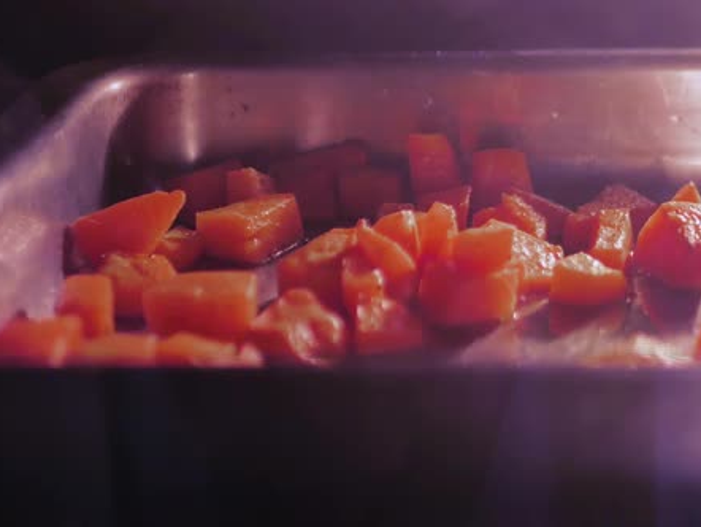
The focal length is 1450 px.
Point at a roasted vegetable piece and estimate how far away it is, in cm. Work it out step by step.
Position in the image: (202, 303)
Opposite edges: (143, 308), (256, 300)
Size in the image = sqrt((256 - 143)**2 + (308 - 300)**2) = 113 px
True size ~ 2.8 cm
Depth = focal length * true size / size in the image = 1450 * 2.8 / 113 = 35.9 cm
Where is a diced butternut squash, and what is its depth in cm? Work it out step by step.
Position in the image: (127, 226)
Opposite edges: (76, 245), (184, 200)
Size in the image = sqrt((184 - 76)**2 + (245 - 200)**2) = 117 px
True size ~ 3.3 cm
Depth = focal length * true size / size in the image = 1450 * 3.3 / 117 = 40.9 cm
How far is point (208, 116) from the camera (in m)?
0.45
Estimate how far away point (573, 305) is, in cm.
39.6
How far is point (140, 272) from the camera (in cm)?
39.4
